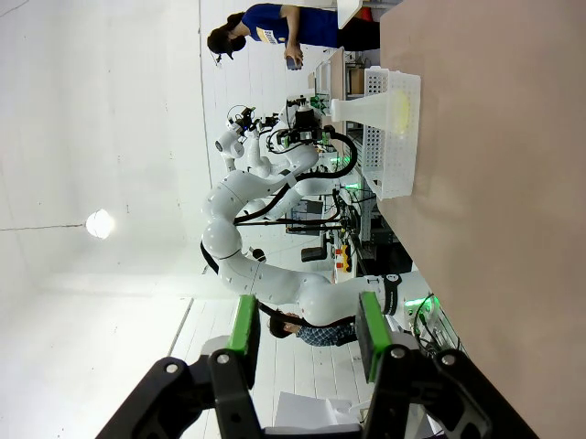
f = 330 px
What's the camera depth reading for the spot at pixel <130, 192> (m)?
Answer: 4.14 metres
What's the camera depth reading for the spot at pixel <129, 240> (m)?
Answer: 4.43 metres
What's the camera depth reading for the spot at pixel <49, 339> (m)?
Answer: 2.62 metres
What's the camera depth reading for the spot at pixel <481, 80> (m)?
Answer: 0.39 metres
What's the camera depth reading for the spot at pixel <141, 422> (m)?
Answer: 0.08 metres
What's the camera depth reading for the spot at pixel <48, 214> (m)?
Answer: 3.64 metres
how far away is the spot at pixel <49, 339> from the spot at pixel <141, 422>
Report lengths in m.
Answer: 3.73 metres
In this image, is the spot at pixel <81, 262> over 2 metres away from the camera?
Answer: Yes
